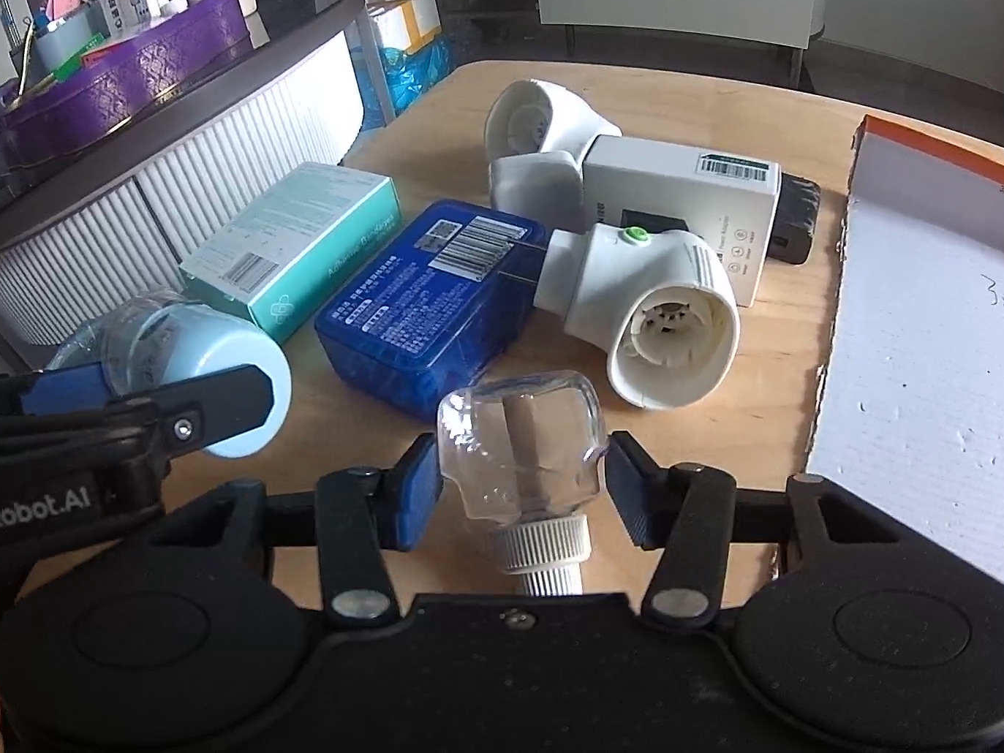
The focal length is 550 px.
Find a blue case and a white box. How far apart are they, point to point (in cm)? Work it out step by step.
Blue case: at (436, 300), depth: about 19.1 cm
White box: at (685, 191), depth: about 19.1 cm
Difference in the image plane: about 9.9 cm
Depth difference = 19.1 - 19.1 = 0.0 cm
Distance = sqrt(difference in the image plane^2 + depth difference^2) = sqrt(9.9^2 + 0.0^2) = 9.9 cm
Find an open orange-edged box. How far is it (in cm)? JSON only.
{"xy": [956, 359], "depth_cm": 17.8}
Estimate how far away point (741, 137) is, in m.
0.31
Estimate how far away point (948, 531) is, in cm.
13.3
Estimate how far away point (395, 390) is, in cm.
18.8
